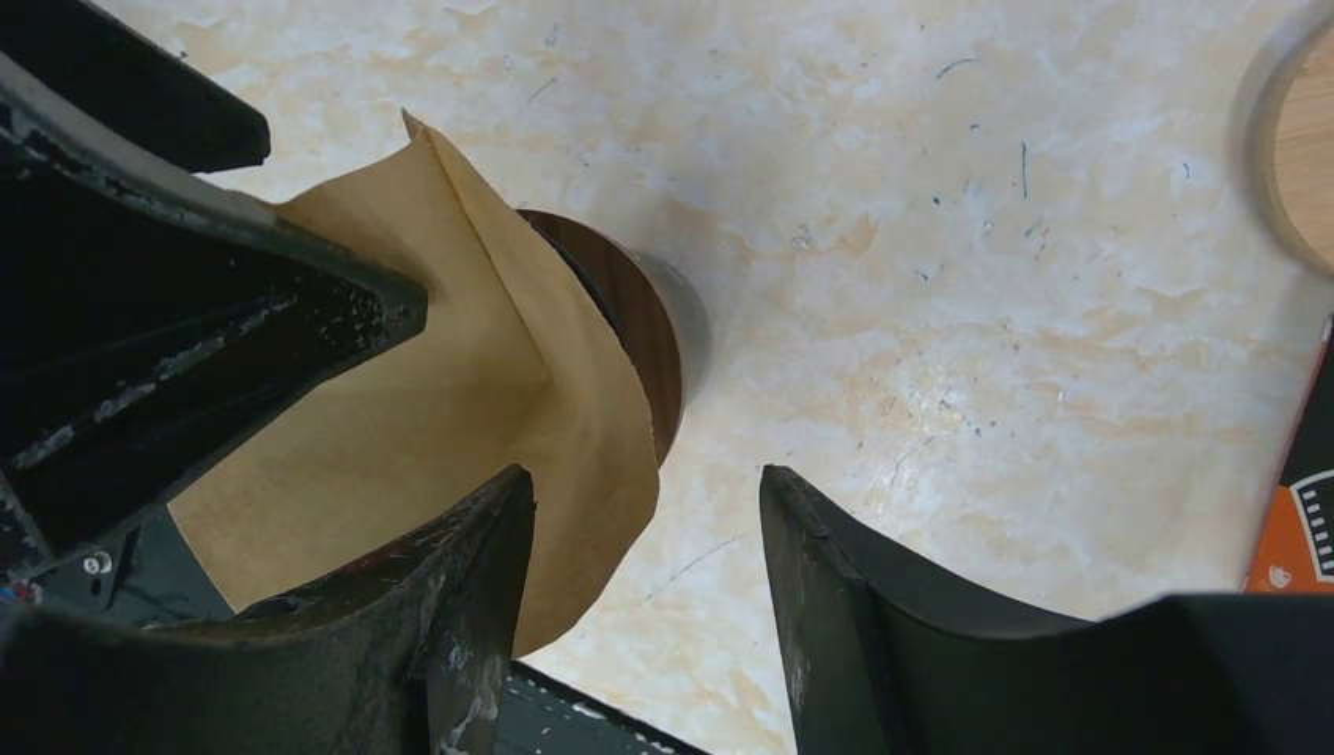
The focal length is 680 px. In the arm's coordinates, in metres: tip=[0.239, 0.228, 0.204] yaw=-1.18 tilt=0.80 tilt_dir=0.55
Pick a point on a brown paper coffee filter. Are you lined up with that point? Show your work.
Brown paper coffee filter: pixel (507, 389)
Spot straight below the gripper: (718, 392)
Error right in the image ~ -0.036 m
Error up in the image ~ 0.018 m
Image right, in the arm's axes = (cos(yaw), sin(yaw)) = (cos(-1.18), sin(-1.18)) = (0.381, -0.925)
Image up, in the arm's axes = (-sin(yaw), cos(yaw)) = (0.925, 0.381)
Move = error right * image right + error up * image up = -0.036 * (0.381, -0.925) + 0.018 * (0.925, 0.381) = (0.003, 0.040) m
Target = tip + move = (0.239, 0.228) + (0.003, 0.040) = (0.242, 0.268) m
Distance to move = sqrt(0.003**2 + 0.040**2) = 0.040 m
Lined up (within 0.02 m)? 0.040 >= 0.02, so no
